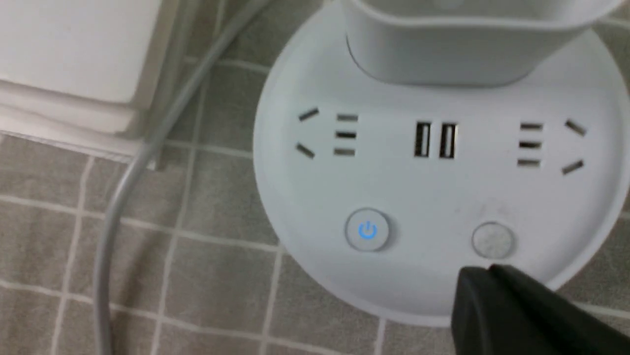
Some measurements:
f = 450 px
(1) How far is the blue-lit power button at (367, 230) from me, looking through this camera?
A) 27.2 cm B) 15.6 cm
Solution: B) 15.6 cm
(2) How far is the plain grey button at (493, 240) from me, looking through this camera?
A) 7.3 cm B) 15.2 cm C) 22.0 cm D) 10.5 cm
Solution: B) 15.2 cm
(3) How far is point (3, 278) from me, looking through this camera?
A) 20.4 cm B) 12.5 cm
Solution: A) 20.4 cm
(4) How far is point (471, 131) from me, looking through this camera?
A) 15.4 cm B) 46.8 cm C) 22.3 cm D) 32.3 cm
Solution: A) 15.4 cm
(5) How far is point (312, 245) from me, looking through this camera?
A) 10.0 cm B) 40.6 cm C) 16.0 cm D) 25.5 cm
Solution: C) 16.0 cm
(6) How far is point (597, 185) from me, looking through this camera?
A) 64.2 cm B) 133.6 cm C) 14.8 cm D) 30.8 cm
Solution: C) 14.8 cm
